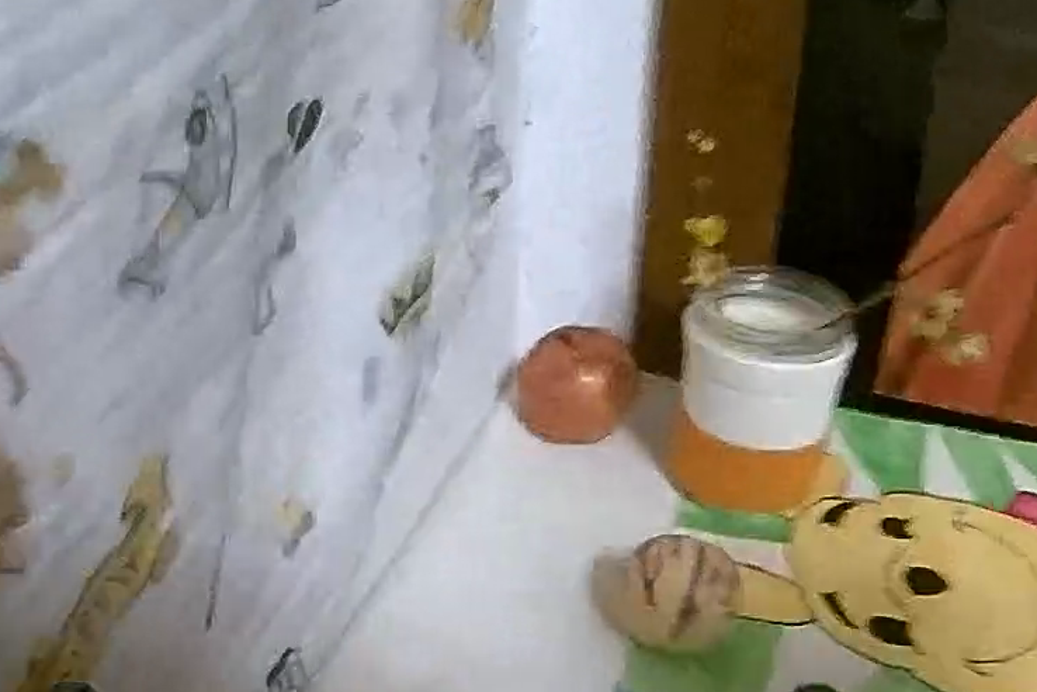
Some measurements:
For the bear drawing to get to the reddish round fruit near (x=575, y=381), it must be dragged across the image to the left.
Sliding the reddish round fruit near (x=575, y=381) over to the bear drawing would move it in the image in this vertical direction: down.
